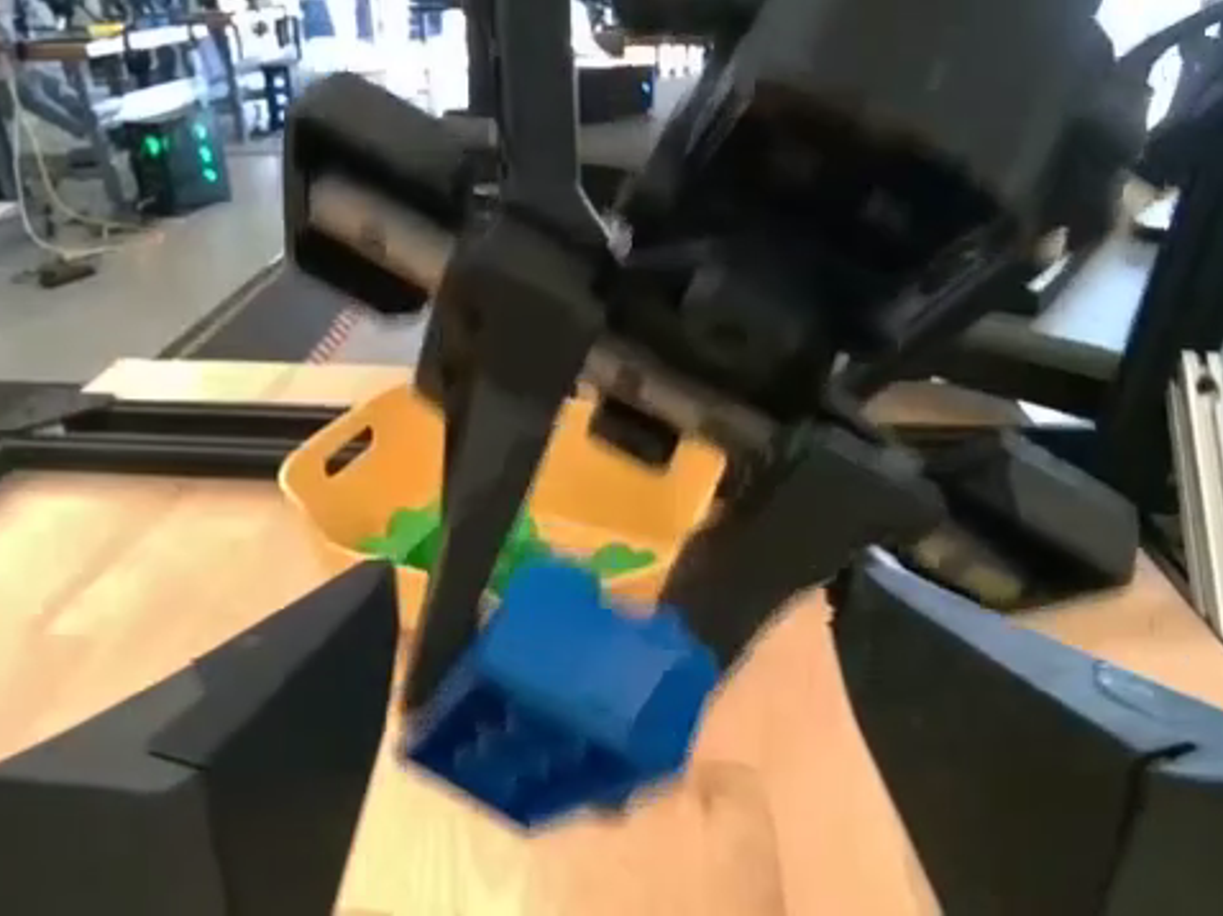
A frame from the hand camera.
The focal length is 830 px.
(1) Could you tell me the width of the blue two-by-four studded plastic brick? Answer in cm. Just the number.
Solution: 3
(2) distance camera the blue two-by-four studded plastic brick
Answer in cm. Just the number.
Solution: 12
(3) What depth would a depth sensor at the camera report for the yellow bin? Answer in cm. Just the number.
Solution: 48
